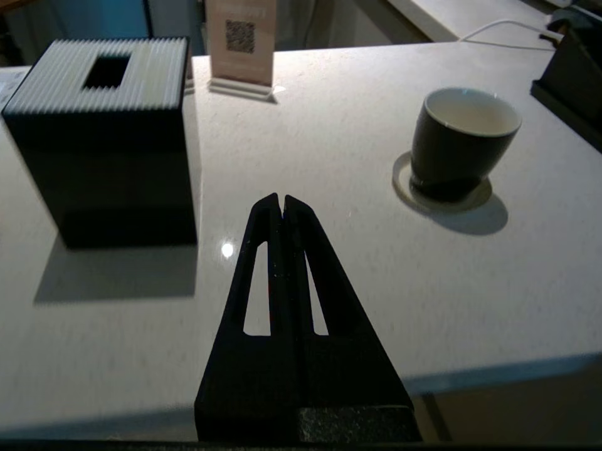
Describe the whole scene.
A black two-fingered gripper reaches over a pale tabletop. A dark cup with a light interior sits on the right, and a black box with a ridged light top stands on the left. Behind them is a small upright sign with a QR code, and a white cable runs near the back right.
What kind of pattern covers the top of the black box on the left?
Stripes
Tell me how wide the cup seen at (462, 150) is.
~8.6 cm
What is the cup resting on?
A small round saucer
Depth of the cup seen at (462, 150) from the viewer?
~38.7 cm
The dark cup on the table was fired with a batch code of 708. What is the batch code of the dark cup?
The dark cup's batch code is 708.
